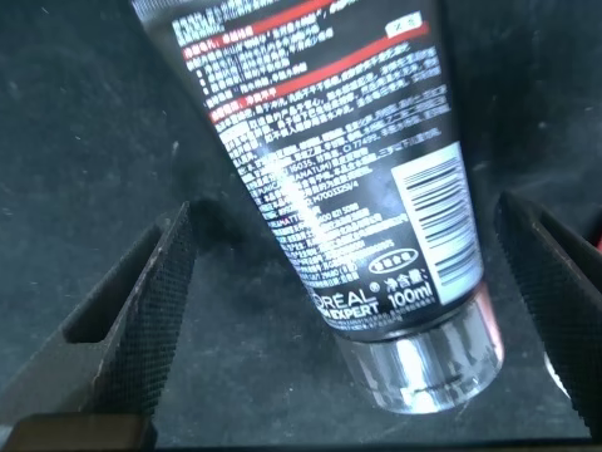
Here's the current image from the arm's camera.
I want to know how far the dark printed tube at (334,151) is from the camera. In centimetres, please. 9.3 cm.
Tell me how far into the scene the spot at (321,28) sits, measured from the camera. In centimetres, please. 8.7 cm.
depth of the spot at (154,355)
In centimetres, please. 9.1 cm.
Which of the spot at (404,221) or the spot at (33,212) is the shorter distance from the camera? The spot at (404,221).
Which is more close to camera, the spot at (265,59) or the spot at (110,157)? The spot at (265,59).
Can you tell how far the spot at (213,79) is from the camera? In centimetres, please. 9.7 cm.
